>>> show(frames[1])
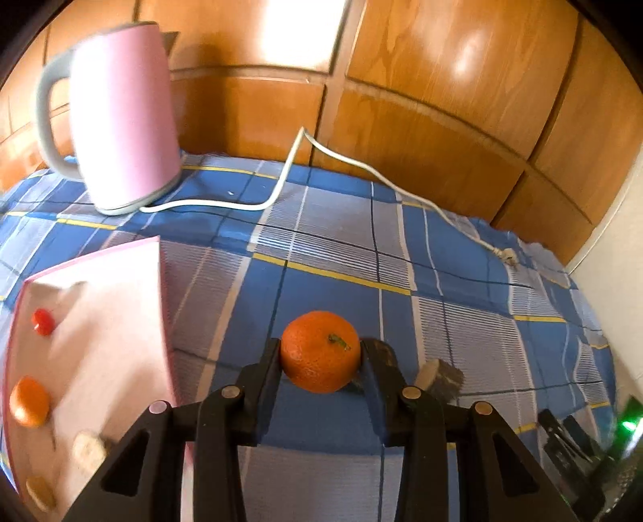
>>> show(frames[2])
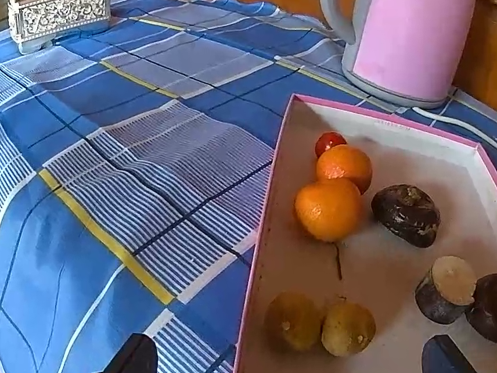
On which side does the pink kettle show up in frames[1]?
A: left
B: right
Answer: A
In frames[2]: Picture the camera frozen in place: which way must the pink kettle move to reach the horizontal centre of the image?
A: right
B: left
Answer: B
